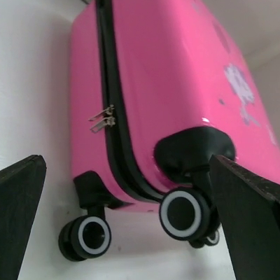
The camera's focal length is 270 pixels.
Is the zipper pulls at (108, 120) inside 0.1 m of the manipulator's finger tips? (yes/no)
no
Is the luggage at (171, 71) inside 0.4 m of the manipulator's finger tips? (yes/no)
yes
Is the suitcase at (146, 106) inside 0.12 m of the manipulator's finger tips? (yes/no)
no
